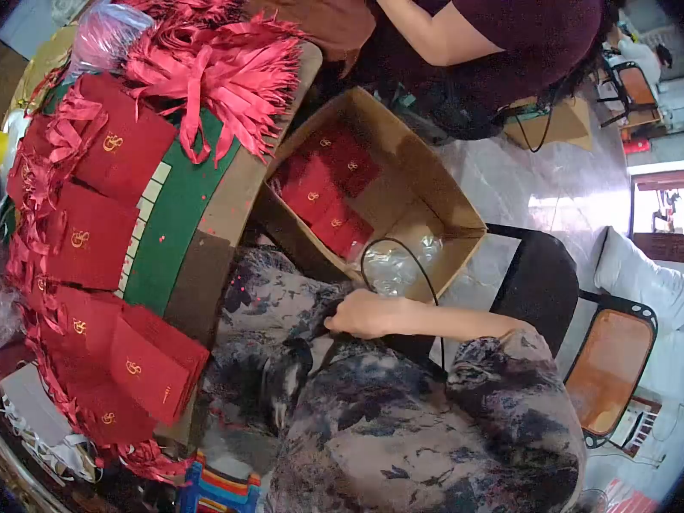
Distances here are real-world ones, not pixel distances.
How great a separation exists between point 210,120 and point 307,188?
18.36 inches

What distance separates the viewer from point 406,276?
83.6 cm

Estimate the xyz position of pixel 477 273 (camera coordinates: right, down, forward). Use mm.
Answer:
(551, 70, 977)

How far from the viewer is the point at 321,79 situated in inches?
26.10

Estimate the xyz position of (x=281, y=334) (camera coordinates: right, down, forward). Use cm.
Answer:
(-11.4, 14.6, 47.3)

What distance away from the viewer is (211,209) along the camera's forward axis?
33.5cm

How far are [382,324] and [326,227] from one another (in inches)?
20.11

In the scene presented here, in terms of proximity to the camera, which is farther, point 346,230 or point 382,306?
point 346,230

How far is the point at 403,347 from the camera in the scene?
562mm

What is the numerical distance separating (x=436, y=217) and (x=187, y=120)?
0.819 metres

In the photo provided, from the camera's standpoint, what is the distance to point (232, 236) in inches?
13.59

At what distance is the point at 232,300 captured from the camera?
0.426 metres

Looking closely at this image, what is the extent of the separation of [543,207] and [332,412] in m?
1.366

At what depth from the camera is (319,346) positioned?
1.518 feet

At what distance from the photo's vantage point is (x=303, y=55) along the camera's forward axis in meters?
0.330

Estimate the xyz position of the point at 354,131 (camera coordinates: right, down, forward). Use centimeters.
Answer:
(4.0, -39.4, 76.8)

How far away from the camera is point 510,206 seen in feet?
3.283

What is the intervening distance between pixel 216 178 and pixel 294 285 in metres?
0.243

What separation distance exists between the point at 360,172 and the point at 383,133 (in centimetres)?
15.3

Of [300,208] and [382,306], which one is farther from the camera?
[300,208]
